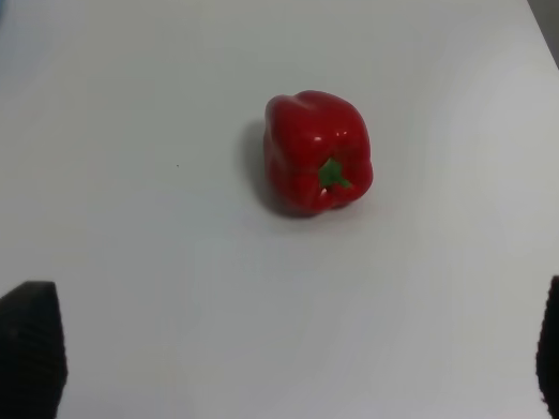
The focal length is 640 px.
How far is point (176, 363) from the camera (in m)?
0.382
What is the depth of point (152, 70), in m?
0.538
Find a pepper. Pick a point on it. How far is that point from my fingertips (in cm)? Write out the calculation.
Where the fingertips would meet: at (315, 331), depth ≈ 12.0 cm
Pepper: at (317, 148), depth ≈ 42.3 cm
Ahead = object depth - fingertip depth = 42.3 - 12.0 = 30.3 cm
Right of the fingertips ≈ 1.4 cm
Down from the fingertips ≈ -4.2 cm
Distance = sqrt(ahead^2 + right^2 + down^2) = sqrt(30.3^2 + 1.4^2 + (-4.2)^2) = 30.6 cm
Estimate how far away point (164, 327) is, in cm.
39.6
